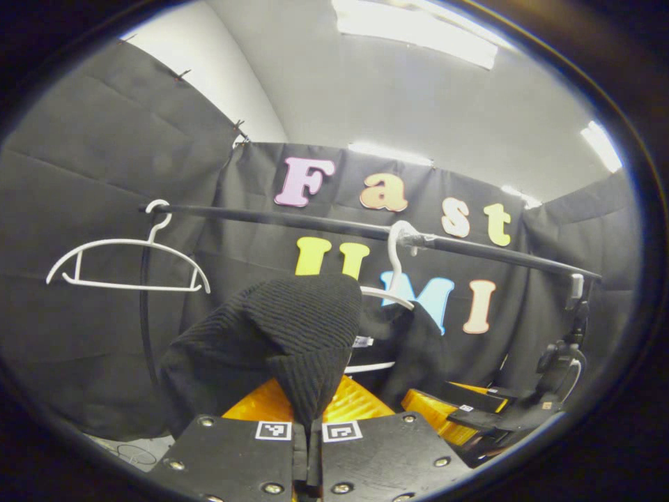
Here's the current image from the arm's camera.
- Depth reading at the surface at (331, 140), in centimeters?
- approximately 272.8 cm
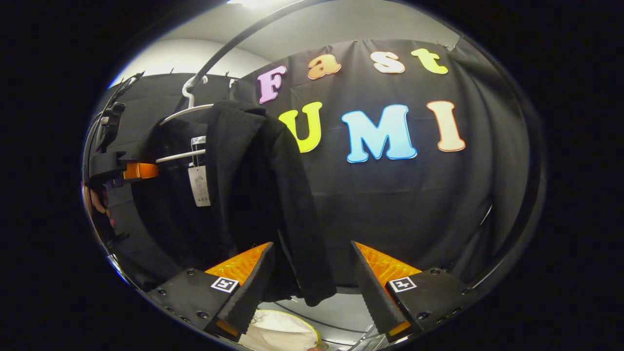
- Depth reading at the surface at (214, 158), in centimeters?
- approximately 21.2 cm
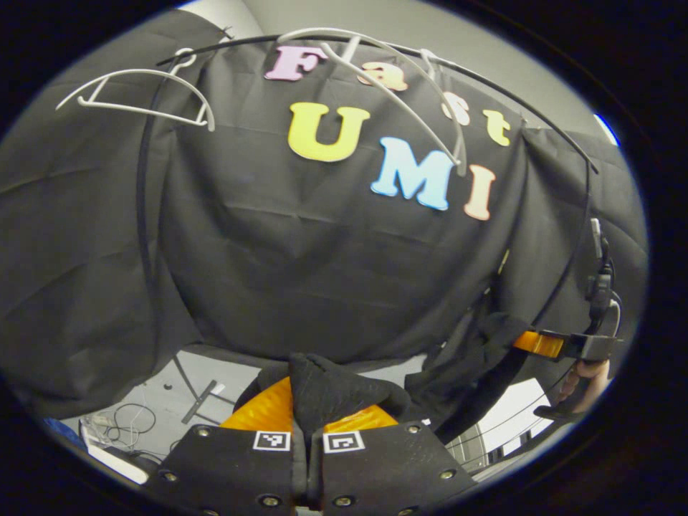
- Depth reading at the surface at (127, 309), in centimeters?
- approximately 62.0 cm
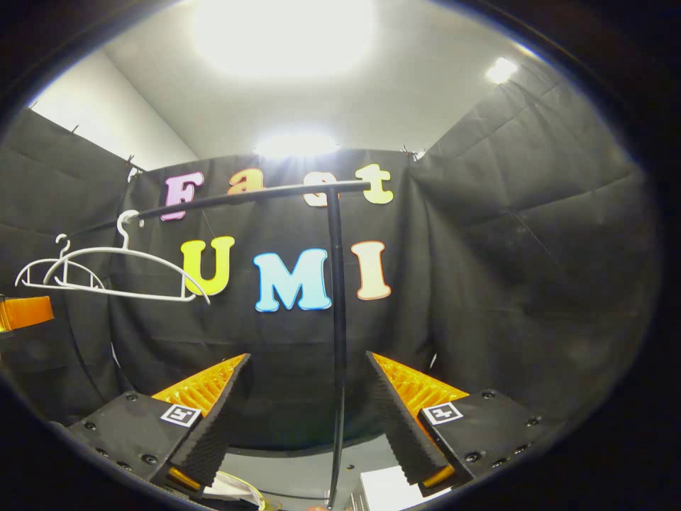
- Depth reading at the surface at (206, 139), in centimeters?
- approximately 230.4 cm
